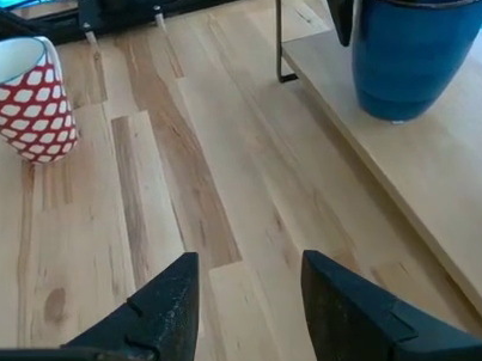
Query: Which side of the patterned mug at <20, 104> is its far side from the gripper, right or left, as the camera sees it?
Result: Left.
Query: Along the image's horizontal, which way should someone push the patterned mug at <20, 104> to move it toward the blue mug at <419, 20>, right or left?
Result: Right.
